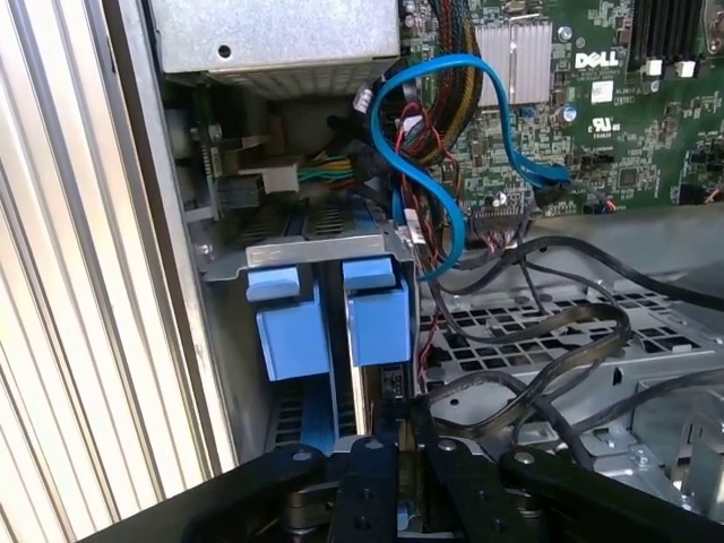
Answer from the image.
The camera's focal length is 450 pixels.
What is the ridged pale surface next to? The open metal computer case.
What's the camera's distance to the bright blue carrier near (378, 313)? 15.1 centimeters.
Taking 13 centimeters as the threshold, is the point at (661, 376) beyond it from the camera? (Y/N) Y.
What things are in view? A green circuit board, a flat blue cable, black cables, thin coloured wires, blue plastic holders, a metal case, a ridged pale surface and a black gripper.
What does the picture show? A black gripper reaches into an open computer case with blue plastic drive holders, cables and a green circuit board.
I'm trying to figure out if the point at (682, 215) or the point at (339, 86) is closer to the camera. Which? The point at (339, 86).
